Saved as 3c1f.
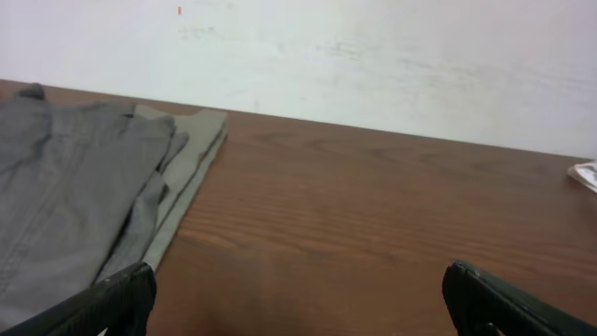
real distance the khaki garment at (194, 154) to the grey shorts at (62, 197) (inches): 6.1
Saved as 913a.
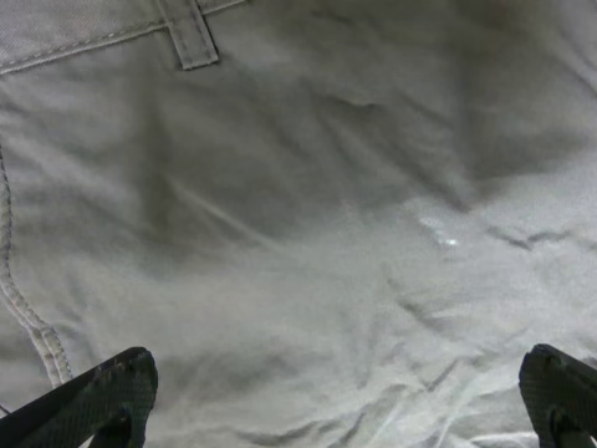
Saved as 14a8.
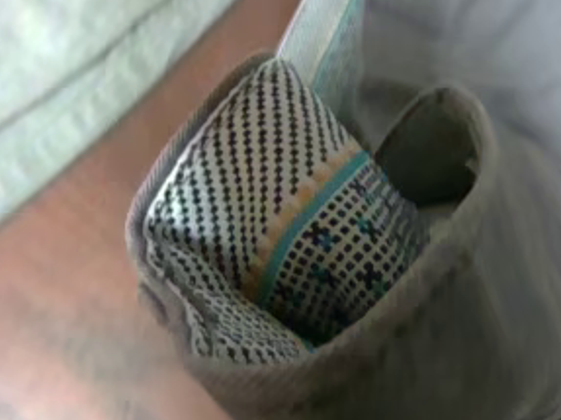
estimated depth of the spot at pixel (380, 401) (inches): 3.0
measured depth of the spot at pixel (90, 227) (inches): 10.8
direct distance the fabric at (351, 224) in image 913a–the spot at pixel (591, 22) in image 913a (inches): 4.3
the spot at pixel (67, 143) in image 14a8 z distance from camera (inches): 10.8
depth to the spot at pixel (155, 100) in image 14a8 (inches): 11.4
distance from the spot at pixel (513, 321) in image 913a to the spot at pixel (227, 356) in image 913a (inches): 4.8
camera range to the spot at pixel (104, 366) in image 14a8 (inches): 10.5
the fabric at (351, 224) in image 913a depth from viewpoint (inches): 5.9
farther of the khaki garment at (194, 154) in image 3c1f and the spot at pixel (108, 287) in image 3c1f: khaki garment at (194, 154) in image 3c1f
